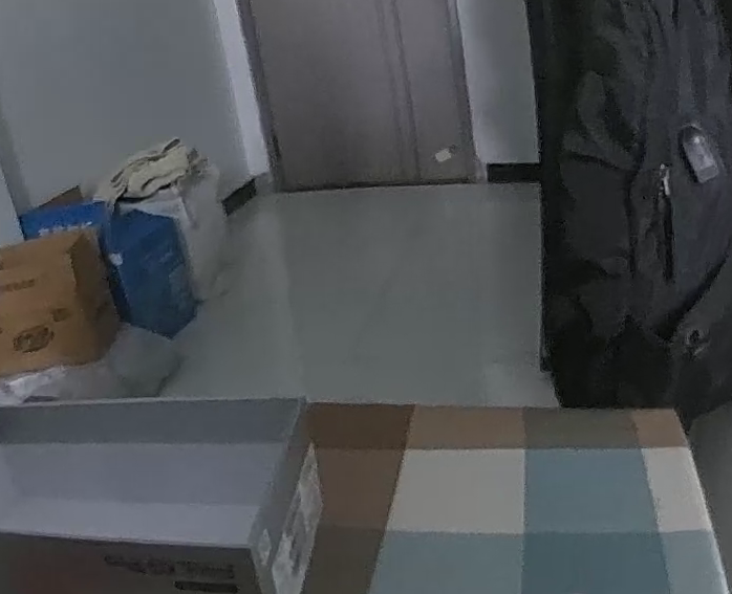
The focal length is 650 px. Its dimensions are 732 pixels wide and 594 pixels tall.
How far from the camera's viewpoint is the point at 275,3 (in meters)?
2.360

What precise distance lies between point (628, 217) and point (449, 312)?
1037 mm

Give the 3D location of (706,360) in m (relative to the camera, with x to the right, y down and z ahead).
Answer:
(0.254, 0.036, 0.433)

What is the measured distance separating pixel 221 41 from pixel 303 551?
2.483m

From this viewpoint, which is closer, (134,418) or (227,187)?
(134,418)

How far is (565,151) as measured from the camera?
457mm

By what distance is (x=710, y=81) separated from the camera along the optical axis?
38.9 cm

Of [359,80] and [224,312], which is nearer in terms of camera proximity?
[224,312]

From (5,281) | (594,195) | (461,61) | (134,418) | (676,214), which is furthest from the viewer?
(461,61)

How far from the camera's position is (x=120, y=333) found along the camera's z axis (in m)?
1.244

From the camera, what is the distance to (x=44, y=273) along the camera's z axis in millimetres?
1072

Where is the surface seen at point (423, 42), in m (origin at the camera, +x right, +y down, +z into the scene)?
(0.237, -0.969, 2.320)

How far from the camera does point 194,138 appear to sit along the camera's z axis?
219.4 cm

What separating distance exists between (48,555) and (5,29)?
4.918 ft

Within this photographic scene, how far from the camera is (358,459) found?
1.077ft

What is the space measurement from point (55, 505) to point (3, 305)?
0.926 m

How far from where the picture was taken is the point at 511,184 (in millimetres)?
2436

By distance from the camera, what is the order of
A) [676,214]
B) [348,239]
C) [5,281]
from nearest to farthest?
[676,214] < [5,281] < [348,239]

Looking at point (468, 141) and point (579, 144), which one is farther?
point (468, 141)

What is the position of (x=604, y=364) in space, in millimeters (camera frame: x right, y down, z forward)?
(194, 48, 498)

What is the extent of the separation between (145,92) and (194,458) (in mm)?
1849

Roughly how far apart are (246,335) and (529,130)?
1480 millimetres

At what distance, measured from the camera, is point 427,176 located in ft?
8.329
